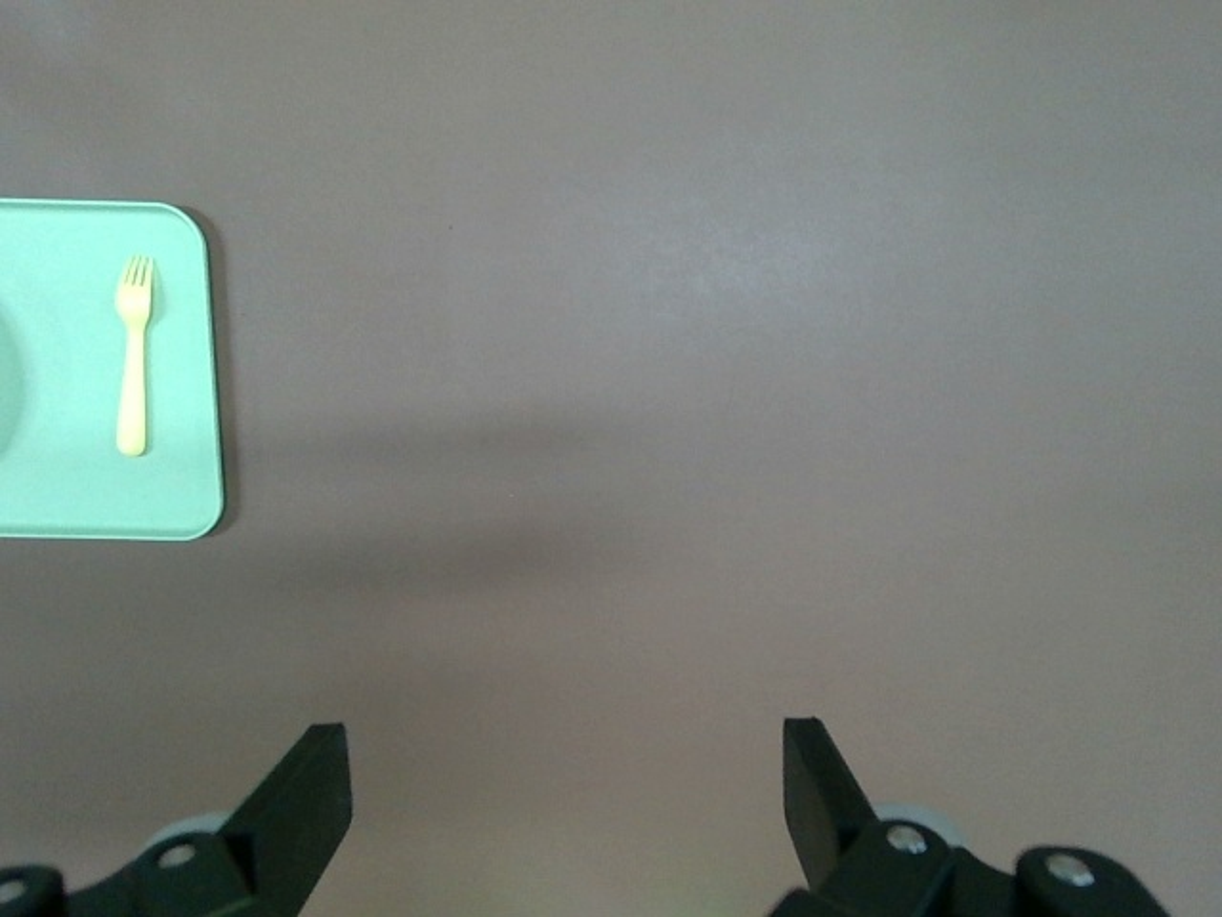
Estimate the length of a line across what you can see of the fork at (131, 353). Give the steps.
True size ≈ 15.6 cm
Opposite edges: (126, 455), (136, 257)
Size in the image = √((136 − 126)² + (455 − 257)²) = 198 px
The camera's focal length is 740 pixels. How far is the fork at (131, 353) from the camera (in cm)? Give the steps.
Depth = focal length × true size / size in the image = 740 × 15.6 / 198 = 58.3 cm
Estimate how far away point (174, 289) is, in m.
0.57
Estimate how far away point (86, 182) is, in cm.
56.1
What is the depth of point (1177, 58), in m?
0.55
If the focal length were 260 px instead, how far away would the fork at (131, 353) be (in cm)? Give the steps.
Depth = focal length × true size / size in the image = 260 × 15.6 / 198 = 20.5 cm
